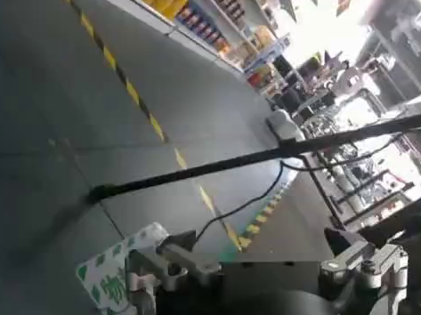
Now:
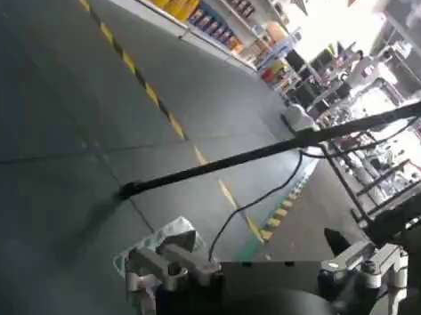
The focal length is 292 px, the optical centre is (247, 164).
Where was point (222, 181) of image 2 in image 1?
[203, 187]
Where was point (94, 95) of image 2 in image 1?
[69, 91]
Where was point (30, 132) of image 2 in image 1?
out of view
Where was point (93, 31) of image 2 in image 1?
[74, 22]
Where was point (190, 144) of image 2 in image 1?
[171, 147]
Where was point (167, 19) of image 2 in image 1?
[154, 15]
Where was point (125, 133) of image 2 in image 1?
[101, 132]
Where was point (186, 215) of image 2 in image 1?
[161, 221]
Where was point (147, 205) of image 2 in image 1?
[119, 210]
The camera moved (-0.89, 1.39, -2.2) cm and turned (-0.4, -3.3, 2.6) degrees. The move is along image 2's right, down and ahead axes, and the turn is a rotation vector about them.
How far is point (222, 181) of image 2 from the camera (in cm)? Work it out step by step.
In image 1: (203, 187)
Lens distortion: small
Without the rotation = (203, 187) rotated by (0.4, 3.3, -2.6) degrees = (221, 186)
Parallax in y = 186 - 181 = 5 px, too small to triangulate
Depth ≈ 119.4 cm
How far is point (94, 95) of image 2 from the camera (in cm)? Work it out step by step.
In image 1: (69, 91)
Lens distortion: small
Without the rotation = (69, 91) rotated by (0.4, 3.3, -2.6) degrees = (88, 99)
Parallax in x = 88 - 94 = -6 px, too small to triangulate
Depth ≈ 86.7 cm
